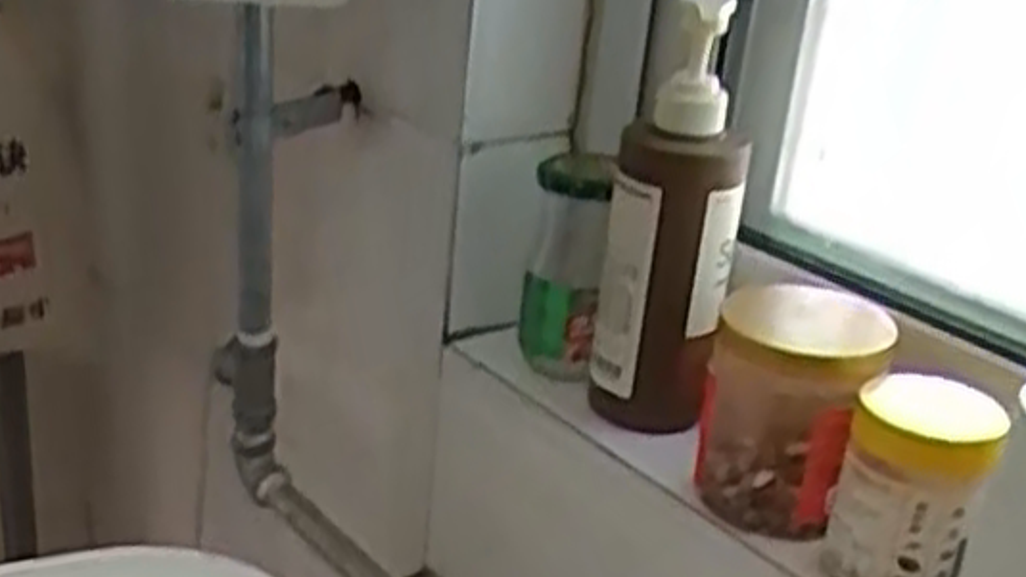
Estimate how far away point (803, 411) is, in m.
0.633
